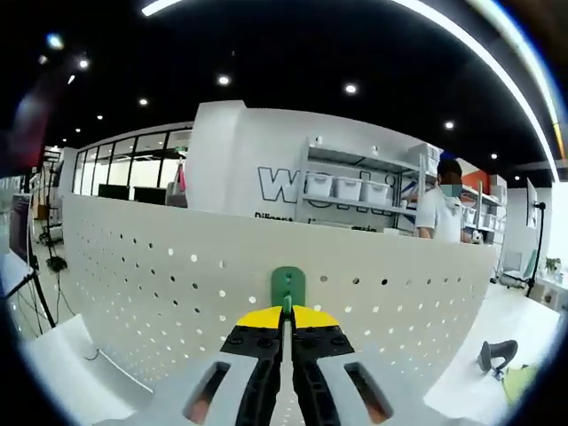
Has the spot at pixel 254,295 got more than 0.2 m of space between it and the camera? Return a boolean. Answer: false
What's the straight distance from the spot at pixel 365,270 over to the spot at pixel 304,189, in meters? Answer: about 2.00 m
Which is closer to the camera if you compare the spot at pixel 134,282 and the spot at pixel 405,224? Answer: the spot at pixel 134,282
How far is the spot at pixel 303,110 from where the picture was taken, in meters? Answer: about 2.49 m
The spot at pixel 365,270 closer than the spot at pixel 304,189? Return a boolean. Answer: true
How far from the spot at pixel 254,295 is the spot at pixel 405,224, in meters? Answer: about 2.89 m
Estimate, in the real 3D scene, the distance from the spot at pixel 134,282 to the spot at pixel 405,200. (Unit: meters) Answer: about 2.93 m
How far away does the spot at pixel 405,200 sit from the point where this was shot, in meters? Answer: about 2.35 m
